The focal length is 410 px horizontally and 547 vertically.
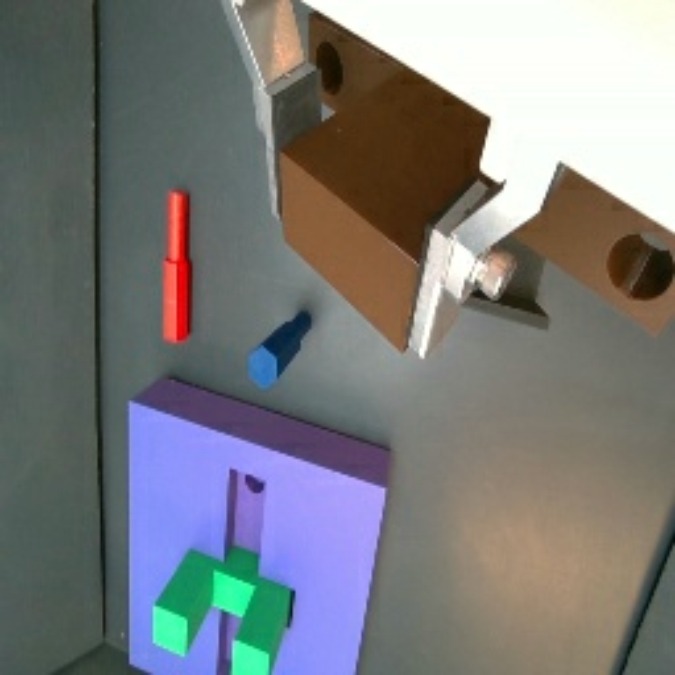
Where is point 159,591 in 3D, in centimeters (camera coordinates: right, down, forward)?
(-16.7, 18.5, 40.1)

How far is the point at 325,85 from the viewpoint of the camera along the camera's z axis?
0.229m

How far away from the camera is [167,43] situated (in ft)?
1.134

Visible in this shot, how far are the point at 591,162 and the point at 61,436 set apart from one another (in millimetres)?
481

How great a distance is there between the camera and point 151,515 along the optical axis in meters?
0.383

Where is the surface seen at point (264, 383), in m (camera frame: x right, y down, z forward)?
(-0.043, 0.022, 0.277)

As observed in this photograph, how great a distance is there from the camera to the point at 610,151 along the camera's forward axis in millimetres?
62

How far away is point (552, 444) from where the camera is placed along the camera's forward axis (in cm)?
34.3

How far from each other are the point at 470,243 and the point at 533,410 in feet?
0.917

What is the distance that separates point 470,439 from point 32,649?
50.2 cm

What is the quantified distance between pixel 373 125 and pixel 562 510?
0.316 metres

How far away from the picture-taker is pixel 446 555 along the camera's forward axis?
0.385m

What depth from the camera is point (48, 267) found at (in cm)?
37.3

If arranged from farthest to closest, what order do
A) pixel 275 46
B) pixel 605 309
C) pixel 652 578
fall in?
pixel 652 578 → pixel 605 309 → pixel 275 46

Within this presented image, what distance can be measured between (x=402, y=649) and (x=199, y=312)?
12.79 inches

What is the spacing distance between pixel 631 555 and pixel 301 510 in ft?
0.919

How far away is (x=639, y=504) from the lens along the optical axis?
0.336m

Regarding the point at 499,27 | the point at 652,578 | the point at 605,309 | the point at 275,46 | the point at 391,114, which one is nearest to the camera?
the point at 499,27

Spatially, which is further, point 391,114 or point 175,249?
point 175,249

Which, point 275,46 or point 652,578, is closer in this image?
point 275,46

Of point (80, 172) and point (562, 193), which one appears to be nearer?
point (562, 193)

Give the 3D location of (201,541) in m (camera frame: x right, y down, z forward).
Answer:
(-0.117, 0.139, 0.377)

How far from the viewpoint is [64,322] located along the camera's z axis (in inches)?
15.45
